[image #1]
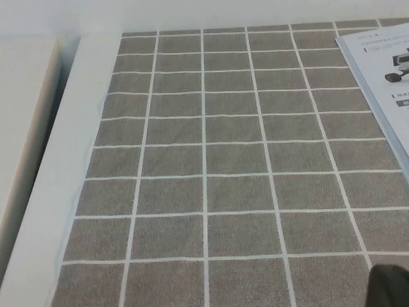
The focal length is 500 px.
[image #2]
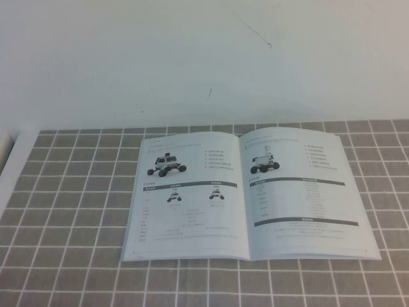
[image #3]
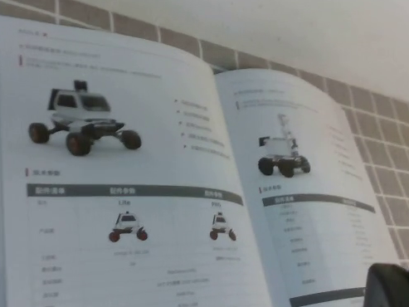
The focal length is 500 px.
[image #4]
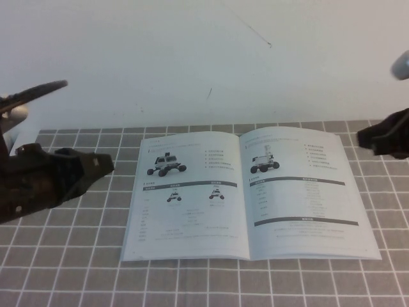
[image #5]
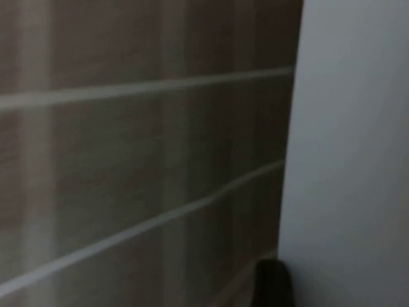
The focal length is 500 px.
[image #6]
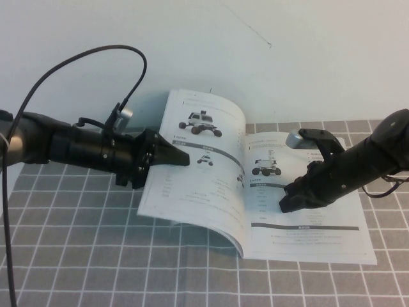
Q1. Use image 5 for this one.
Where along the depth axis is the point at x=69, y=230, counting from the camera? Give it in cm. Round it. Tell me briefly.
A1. It's about 15 cm away.

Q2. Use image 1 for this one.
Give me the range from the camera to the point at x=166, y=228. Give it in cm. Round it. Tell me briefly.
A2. 34 cm or so.

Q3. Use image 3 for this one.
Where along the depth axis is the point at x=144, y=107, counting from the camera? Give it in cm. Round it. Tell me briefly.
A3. Estimated at 42 cm.

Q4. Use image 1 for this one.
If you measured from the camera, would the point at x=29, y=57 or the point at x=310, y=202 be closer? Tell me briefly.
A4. It looks like the point at x=310, y=202 is nearer.

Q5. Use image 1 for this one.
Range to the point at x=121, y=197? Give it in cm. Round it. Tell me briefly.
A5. Depth: 37 cm.

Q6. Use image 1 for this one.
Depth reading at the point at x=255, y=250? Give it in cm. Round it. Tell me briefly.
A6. Estimated at 32 cm.

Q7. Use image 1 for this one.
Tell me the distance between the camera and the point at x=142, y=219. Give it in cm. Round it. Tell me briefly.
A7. 35 cm or so.

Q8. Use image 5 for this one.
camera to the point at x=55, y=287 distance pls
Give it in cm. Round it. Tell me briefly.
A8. Looks like 15 cm.

